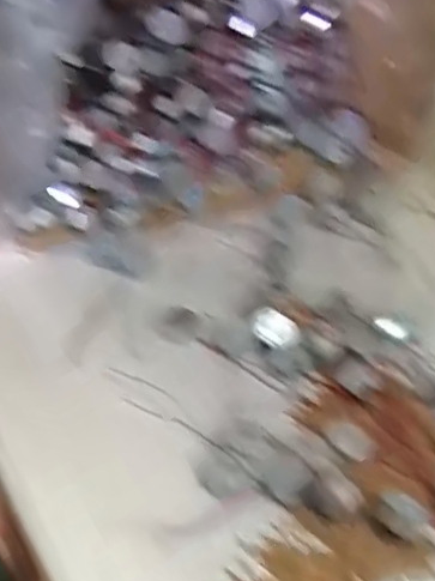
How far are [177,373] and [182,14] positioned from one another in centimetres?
32.6

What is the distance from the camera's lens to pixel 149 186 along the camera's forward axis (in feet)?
1.864

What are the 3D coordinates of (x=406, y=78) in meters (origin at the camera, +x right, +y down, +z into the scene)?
(0.161, -0.181, 0.628)

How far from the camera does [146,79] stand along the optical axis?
600mm

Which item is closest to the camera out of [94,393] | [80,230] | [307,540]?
[307,540]

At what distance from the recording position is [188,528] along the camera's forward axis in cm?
37.3

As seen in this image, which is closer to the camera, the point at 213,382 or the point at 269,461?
the point at 269,461

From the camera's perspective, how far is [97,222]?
541 millimetres

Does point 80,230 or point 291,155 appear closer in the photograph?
point 80,230

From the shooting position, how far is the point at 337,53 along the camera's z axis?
667 millimetres

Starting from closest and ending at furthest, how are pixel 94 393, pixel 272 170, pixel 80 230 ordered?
1. pixel 94 393
2. pixel 80 230
3. pixel 272 170

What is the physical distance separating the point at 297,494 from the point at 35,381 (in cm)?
17.3

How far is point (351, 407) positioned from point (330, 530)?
3.45 inches

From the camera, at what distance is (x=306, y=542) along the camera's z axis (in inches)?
14.70

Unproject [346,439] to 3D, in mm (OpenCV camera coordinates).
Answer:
(75, 87, 413)

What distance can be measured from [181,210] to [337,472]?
0.256 meters

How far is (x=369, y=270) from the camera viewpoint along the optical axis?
0.542 m

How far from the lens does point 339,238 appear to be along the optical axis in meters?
0.564

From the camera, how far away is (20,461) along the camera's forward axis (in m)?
0.393

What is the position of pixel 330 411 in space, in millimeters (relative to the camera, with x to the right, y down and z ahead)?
(69, 75, 440)

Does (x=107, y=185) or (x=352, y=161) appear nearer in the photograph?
(x=107, y=185)

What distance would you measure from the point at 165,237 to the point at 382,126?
0.773 feet

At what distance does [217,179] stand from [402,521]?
313mm
